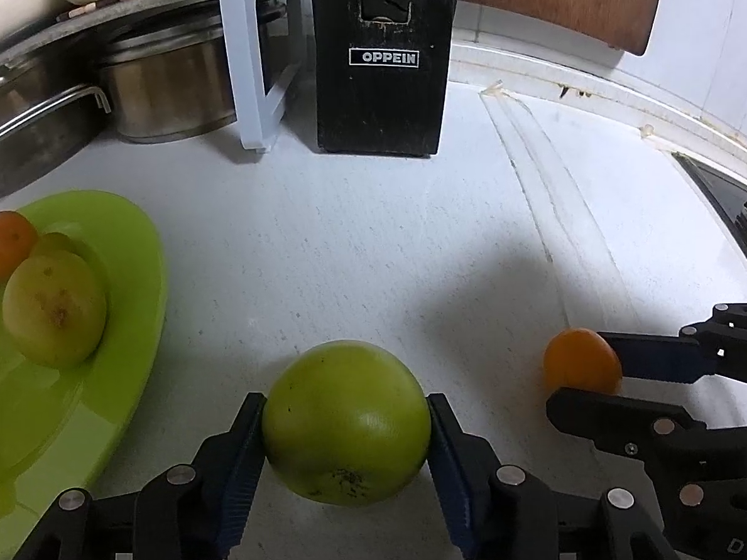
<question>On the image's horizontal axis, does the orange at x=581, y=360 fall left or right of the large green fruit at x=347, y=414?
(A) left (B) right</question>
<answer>(B)</answer>
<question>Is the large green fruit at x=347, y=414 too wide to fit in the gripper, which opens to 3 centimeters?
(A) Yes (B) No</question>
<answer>(A)</answer>
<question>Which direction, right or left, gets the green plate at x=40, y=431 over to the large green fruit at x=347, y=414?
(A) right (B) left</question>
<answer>(A)</answer>
